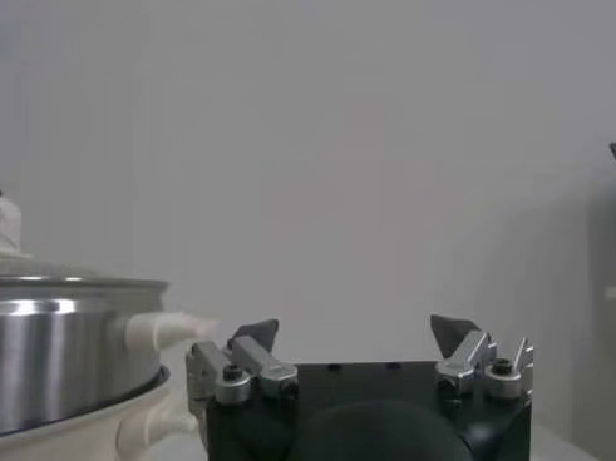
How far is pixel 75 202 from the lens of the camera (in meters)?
0.694

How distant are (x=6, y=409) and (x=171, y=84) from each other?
0.605m

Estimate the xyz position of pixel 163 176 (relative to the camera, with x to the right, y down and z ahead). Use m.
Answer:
(-0.233, -0.088, 0.697)

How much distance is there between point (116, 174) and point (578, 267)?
31.45 inches

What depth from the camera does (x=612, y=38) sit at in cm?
73.6

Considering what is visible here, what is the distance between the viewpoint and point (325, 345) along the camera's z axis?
0.666m

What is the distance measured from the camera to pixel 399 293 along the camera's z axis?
0.676 metres

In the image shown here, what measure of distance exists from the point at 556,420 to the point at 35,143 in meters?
0.968

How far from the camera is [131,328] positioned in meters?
0.271

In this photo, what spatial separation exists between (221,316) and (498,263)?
471 millimetres

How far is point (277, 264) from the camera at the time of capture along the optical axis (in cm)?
68.2

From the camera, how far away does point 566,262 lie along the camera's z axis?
2.236 ft

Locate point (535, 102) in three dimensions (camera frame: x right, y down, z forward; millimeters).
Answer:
(412, -234, 717)

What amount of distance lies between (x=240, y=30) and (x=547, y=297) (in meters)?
0.699

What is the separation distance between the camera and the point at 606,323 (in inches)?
26.30

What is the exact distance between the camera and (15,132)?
2.310ft

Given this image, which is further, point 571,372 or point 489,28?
point 489,28

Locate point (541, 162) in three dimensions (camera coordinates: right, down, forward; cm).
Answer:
(41.7, -12.2, 70.4)

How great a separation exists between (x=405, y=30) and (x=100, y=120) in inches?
21.30
